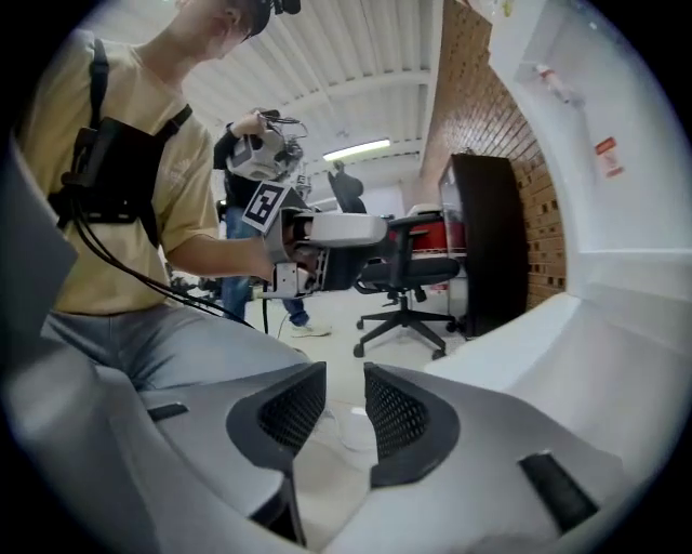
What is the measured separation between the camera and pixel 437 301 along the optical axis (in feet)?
4.440

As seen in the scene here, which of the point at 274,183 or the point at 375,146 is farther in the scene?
the point at 375,146

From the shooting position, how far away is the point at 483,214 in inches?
27.57

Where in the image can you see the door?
[604,357]

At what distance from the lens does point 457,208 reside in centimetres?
79.6

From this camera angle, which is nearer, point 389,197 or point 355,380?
point 355,380

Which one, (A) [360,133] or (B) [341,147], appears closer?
(A) [360,133]

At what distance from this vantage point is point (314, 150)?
277.9 centimetres

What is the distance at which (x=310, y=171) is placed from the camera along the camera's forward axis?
3346 mm

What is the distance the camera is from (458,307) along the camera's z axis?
3.011 feet

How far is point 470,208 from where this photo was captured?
71.7 cm

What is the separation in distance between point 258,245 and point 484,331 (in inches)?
43.76

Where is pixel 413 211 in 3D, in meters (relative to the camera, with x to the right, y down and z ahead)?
(0.594, -0.632, 1.374)

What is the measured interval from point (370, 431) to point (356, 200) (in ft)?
4.063

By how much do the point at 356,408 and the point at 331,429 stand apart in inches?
4.48

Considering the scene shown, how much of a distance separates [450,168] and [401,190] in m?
3.671

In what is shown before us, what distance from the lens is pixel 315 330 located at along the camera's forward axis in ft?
4.162

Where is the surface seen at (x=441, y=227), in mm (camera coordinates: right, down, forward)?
(710, -403, 1119)
